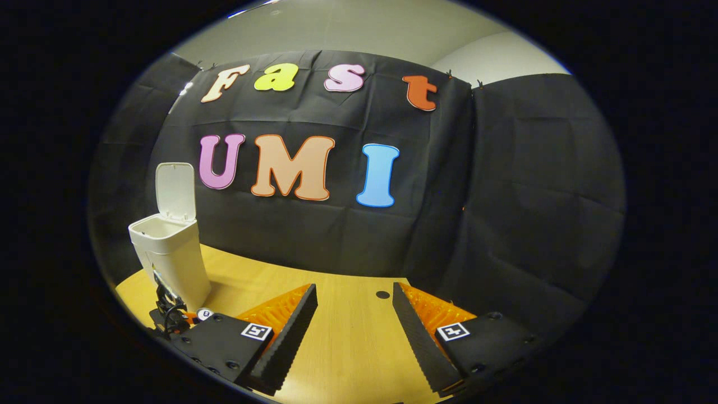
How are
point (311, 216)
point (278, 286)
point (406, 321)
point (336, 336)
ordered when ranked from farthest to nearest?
point (311, 216) → point (278, 286) → point (336, 336) → point (406, 321)

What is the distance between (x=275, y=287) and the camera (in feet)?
1.995

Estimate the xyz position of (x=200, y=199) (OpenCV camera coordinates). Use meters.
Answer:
(-0.793, -0.120, 0.706)

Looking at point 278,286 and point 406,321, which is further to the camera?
point 278,286

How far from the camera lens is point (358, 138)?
712 millimetres

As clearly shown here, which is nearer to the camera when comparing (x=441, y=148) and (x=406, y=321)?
(x=406, y=321)

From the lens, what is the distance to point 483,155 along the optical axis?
741 millimetres

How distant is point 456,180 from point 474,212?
0.204m

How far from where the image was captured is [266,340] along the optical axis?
0.063m

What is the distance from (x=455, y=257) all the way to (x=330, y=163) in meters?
0.808

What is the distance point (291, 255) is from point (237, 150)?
62.2cm

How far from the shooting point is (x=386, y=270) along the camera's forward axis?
2.788 feet

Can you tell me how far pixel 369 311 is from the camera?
1.836ft

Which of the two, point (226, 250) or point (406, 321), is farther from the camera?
point (226, 250)

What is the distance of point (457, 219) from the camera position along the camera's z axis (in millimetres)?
828

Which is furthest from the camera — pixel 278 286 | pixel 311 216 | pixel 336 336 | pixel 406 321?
pixel 311 216

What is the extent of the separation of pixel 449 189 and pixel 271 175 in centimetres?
82.3

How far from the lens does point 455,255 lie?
0.852 m

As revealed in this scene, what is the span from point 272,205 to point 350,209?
0.341 meters

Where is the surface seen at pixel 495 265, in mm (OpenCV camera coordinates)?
(635, 233, 620)

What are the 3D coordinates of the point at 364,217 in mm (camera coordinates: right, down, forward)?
(48, -13, 783)

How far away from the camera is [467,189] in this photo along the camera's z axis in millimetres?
811

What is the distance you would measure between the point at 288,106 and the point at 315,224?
0.638 meters
